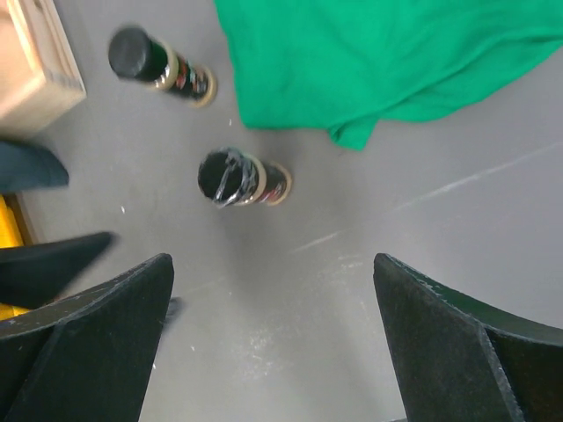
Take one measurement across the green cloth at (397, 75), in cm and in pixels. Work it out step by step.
True span: about 24.6 cm
Opposite edges: (233, 75), (522, 75)
Span in pixels = 522 - 233 = 289 px
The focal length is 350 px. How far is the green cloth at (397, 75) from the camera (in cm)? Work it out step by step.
Depth = focal length * true span / span in pixels = 350 * 24.6 / 289 = 29.8 cm
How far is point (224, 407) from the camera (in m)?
0.376
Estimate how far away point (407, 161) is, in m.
0.300
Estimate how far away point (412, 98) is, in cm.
28.2
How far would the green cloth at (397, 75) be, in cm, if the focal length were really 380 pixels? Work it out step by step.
Depth = focal length * true span / span in pixels = 380 * 24.6 / 289 = 32.3 cm
